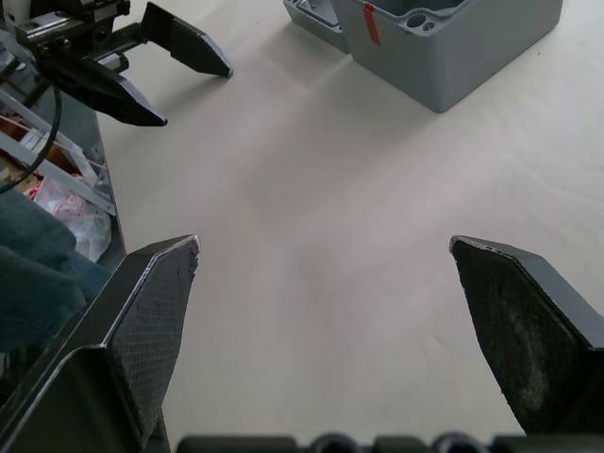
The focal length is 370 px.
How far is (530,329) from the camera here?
0.07 m

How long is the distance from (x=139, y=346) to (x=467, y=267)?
8.0 cm

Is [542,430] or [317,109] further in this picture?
[317,109]

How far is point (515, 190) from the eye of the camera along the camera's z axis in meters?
0.15

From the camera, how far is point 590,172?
140 millimetres

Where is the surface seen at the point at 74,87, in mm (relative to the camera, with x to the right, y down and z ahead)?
(-131, -79, 210)

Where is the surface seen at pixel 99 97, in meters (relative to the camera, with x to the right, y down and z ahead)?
(-0.116, -0.072, 0.209)

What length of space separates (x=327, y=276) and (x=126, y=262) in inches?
4.22

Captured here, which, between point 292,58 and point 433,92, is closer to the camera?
point 433,92

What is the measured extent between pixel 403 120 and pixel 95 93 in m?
0.17

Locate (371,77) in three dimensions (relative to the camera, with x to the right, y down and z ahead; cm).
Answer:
(4.2, -8.8, 22.0)

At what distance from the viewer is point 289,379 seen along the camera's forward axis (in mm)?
157

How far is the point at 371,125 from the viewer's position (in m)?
0.20

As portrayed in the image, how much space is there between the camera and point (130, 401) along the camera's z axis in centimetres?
6.3

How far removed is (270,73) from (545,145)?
7.17 inches

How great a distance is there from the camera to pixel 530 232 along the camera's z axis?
14.0 cm

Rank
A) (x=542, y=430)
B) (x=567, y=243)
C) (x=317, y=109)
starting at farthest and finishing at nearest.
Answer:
(x=317, y=109)
(x=567, y=243)
(x=542, y=430)

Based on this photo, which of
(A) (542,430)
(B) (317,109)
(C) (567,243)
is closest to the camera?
(A) (542,430)

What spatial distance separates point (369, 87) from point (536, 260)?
0.546 feet

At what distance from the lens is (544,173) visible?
148mm

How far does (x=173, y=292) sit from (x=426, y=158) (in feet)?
0.45

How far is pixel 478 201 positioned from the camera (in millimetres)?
154

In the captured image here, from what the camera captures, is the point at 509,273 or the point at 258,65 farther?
the point at 258,65
